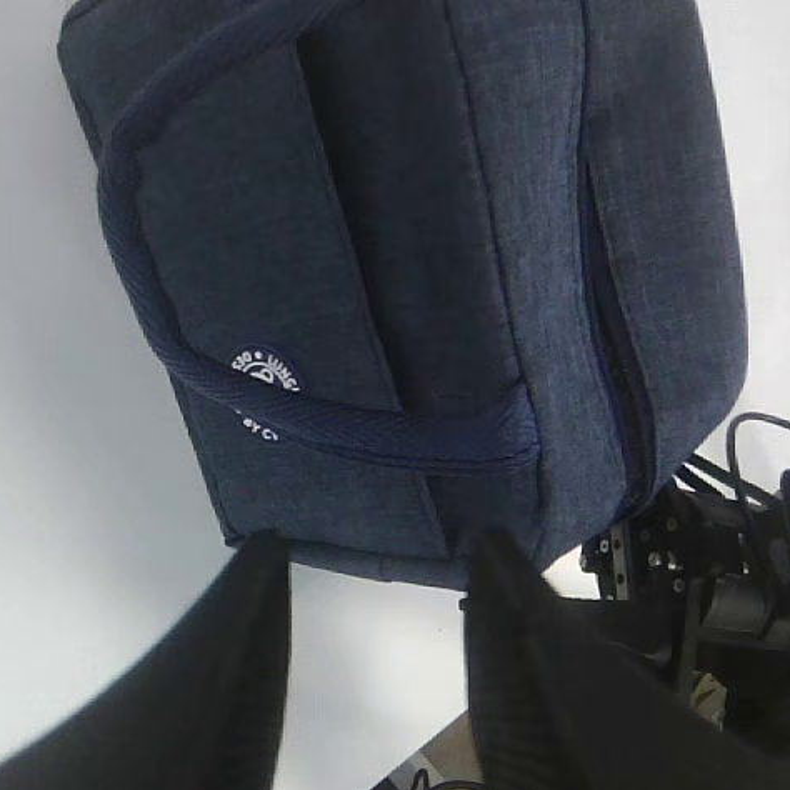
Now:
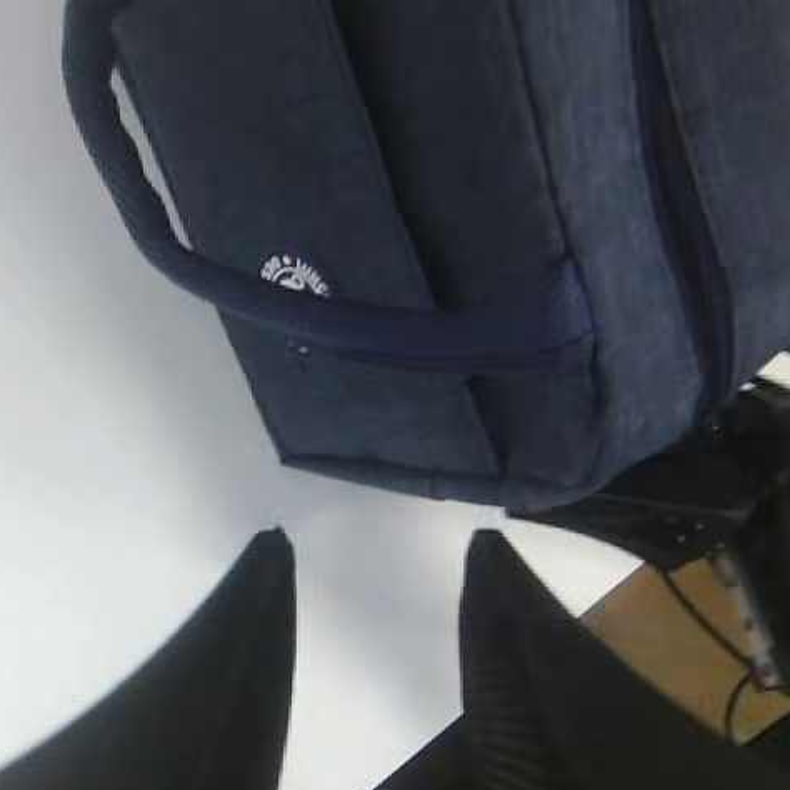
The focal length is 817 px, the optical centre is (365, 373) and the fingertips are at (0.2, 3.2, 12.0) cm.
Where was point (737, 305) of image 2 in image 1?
[658, 422]
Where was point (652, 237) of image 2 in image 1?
[589, 360]
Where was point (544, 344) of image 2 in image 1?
[498, 453]
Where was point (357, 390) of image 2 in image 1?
[319, 478]
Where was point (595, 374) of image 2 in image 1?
[539, 479]
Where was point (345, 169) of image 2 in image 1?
[325, 280]
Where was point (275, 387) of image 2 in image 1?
[232, 469]
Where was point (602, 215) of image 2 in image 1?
[549, 343]
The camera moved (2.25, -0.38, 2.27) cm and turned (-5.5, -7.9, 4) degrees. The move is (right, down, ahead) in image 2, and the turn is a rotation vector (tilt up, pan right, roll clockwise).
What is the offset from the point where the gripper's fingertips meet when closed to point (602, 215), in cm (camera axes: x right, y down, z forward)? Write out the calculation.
Match in image 1: (549, 343)
Lens distortion: small
Without the rotation = (549, 343) rotated by (5.5, 7.9, -4) degrees = (669, 243)
Parallax in x = 669 - 602 = 67 px
Pixels from centre = 669 - 365 = 304 px
Depth = (focal length * move right - pixels from centre * move ahead) / parallax = (817 * 2.25 - 304 * 2.27) / 67 = (1838.25 - 690.08) / 67 = 1148.17 / 67 = 17.1 cm
Right of the camera = (x - centre x) * depth / focal length = (602 - 365) * 17.1 / 817 = 5.0 cm
Down from the camera = (y - centre y) * depth / focal length = (215 - 373) * 17.1 / 817 = -3.3 cm
From the fingertips = (right, down, depth) - fingertips = (5.0, -3.3, 17.1) - (0.2, 3.2, 12.0) = (4.8, -6.5, 5.1) cm
Would closing now pinch that exact spot? no
